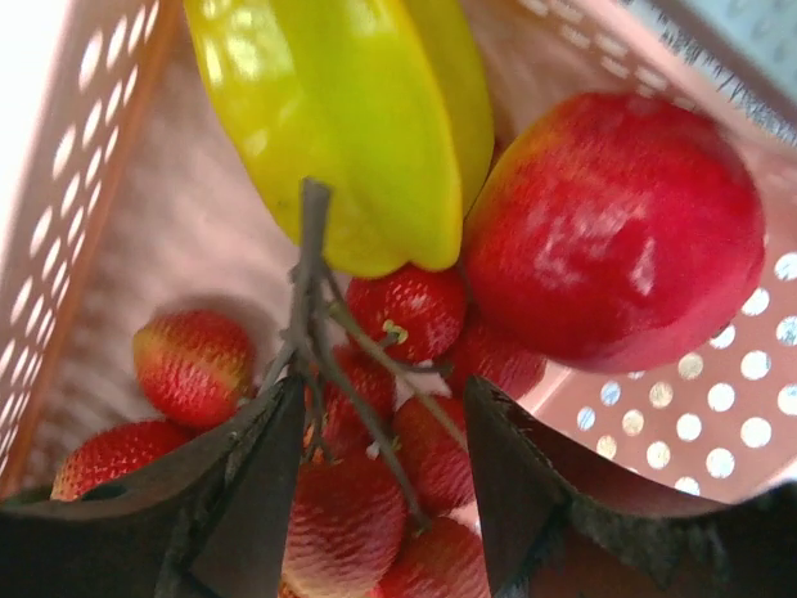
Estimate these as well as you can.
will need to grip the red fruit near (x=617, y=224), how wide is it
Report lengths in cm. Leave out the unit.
6.8
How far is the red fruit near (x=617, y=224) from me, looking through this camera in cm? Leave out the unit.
12.0
